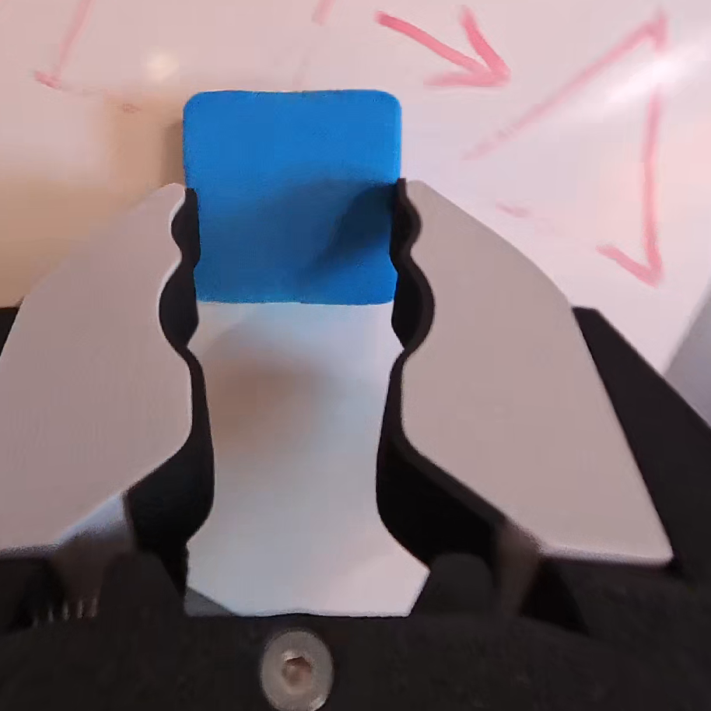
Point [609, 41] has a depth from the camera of 15.4 cm.
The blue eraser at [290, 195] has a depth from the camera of 13.8 cm.
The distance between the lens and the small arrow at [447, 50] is 15.2 cm.
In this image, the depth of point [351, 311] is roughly 16.9 cm.
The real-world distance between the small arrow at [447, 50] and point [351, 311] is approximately 7.3 cm.
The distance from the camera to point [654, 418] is 8.2 cm.
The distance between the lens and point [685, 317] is 17.3 cm.
